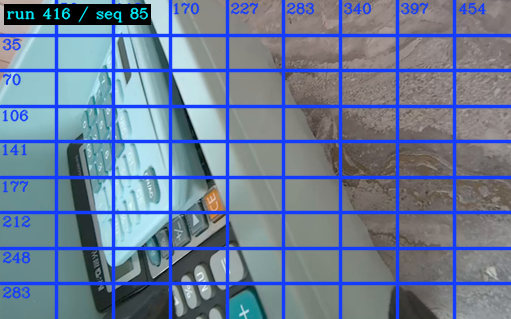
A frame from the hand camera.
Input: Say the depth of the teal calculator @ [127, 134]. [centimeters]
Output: 18.7 centimetres
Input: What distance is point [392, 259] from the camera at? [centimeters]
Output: 20.6 centimetres
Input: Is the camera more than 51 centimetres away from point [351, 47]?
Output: No
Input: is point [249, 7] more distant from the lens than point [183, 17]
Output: Yes
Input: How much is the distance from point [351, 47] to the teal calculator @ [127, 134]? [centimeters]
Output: 16.5 centimetres
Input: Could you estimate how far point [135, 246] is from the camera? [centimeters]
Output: 19.8 centimetres
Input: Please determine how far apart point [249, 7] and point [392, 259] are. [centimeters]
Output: 23.7 centimetres
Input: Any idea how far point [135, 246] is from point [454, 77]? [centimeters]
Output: 22.1 centimetres
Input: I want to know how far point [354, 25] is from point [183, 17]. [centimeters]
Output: 14.6 centimetres
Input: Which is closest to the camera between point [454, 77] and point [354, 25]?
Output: Point [454, 77]
